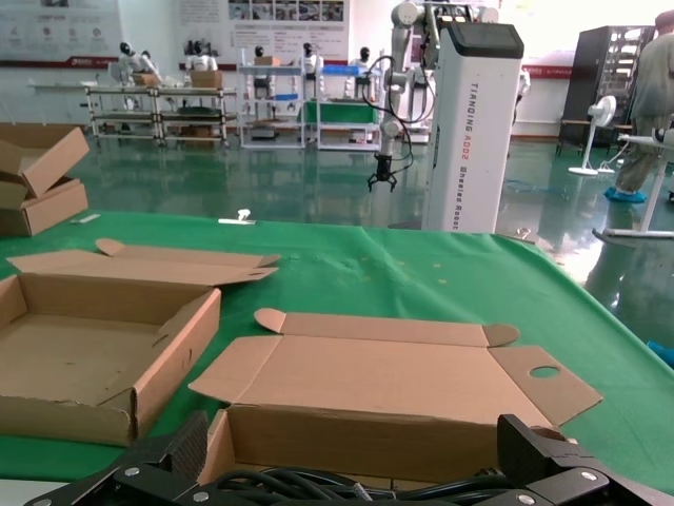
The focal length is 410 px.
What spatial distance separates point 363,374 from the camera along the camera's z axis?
405 millimetres

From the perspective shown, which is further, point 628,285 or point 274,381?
point 628,285

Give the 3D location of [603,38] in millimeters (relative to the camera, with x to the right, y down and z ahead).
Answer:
(2986, -2430, 4591)

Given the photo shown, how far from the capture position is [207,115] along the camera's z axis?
4894 mm

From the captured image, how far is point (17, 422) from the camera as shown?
0.338 metres

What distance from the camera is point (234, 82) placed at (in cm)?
489.4

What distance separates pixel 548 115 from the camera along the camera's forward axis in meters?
5.319

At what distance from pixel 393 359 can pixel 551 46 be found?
18.946ft

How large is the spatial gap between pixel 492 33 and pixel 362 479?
1.743 m

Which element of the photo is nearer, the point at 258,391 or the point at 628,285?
the point at 258,391

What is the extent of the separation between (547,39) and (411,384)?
5803 mm

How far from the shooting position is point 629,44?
454.9cm

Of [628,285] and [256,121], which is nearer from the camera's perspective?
[628,285]

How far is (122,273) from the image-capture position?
0.555 m

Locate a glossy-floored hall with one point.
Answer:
(262, 178)

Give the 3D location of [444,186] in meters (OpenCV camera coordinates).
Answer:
(0.446, -0.287, 1.733)

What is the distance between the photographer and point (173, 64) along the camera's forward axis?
4.824 meters

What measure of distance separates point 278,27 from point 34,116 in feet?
10.409
